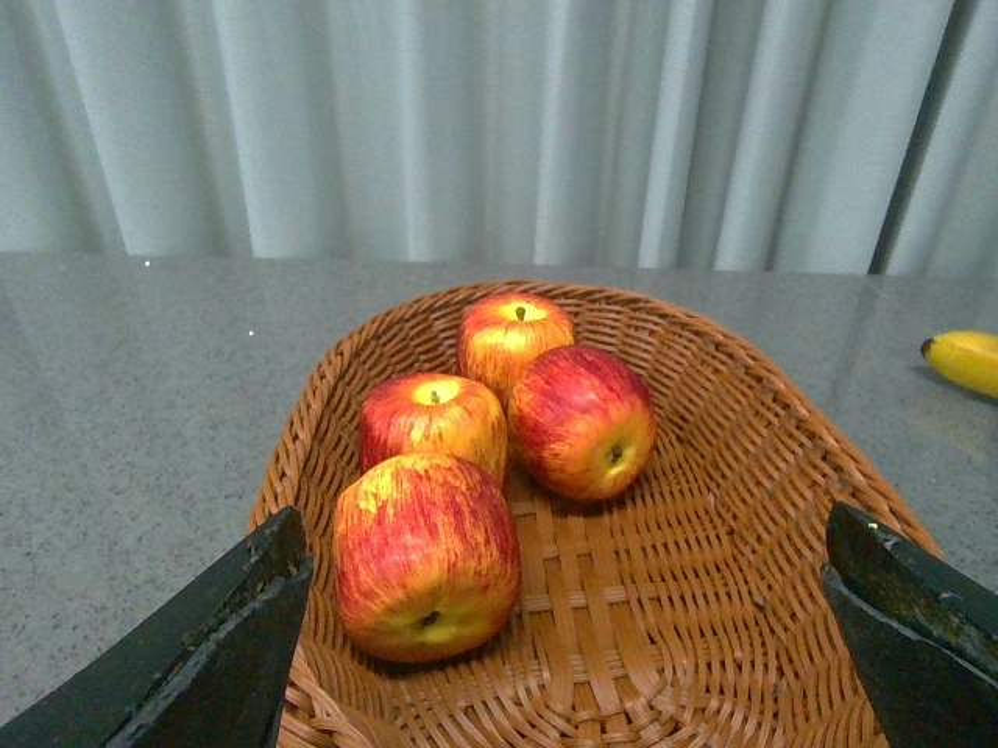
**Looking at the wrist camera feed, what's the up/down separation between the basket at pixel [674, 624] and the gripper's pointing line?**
13.9 cm down

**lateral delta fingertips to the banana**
30.6 cm to the right

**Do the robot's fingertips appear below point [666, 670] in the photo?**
no

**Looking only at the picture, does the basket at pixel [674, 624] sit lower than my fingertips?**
yes

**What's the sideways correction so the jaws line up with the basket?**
6.2 cm to the right

